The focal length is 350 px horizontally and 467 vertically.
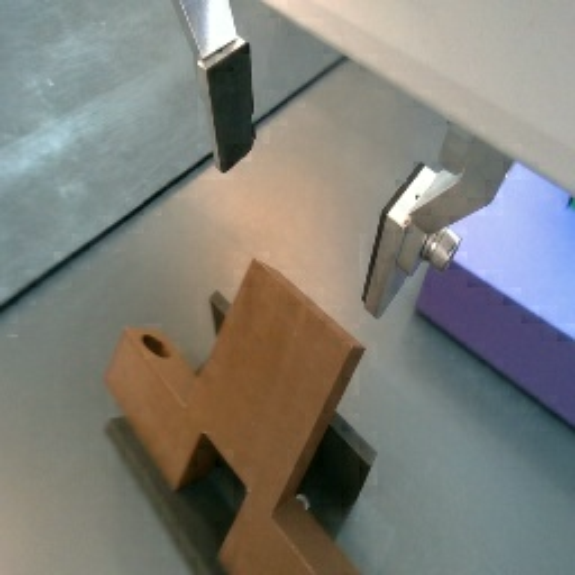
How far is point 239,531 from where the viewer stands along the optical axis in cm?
16.3

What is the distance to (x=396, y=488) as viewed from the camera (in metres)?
0.21

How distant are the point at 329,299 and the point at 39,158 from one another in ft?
0.84

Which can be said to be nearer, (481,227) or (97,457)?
(97,457)

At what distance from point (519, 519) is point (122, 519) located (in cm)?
23.3

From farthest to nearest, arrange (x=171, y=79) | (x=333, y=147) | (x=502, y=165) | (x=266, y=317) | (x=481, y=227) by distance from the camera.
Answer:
(x=333, y=147)
(x=171, y=79)
(x=481, y=227)
(x=266, y=317)
(x=502, y=165)

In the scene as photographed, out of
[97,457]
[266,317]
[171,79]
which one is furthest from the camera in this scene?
[171,79]

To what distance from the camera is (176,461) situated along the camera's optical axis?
0.18 meters

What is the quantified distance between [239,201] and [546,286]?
0.828 ft

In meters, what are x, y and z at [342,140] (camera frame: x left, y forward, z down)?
(-0.070, 0.400, -0.126)

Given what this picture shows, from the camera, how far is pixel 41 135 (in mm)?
292

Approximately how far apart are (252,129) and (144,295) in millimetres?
168

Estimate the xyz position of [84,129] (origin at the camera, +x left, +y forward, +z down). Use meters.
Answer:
(0.175, 0.309, -0.106)

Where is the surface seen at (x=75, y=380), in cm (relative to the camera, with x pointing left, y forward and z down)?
(14.5, 24.6, 5.0)

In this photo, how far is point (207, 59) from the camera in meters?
0.13

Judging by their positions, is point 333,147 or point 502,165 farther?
point 333,147

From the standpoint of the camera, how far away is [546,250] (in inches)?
9.40

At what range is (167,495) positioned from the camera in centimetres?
17.6

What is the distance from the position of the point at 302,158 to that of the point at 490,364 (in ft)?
0.77

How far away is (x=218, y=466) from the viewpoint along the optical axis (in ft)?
0.69

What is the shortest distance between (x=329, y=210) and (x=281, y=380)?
20.3 centimetres

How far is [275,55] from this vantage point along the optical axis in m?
0.43
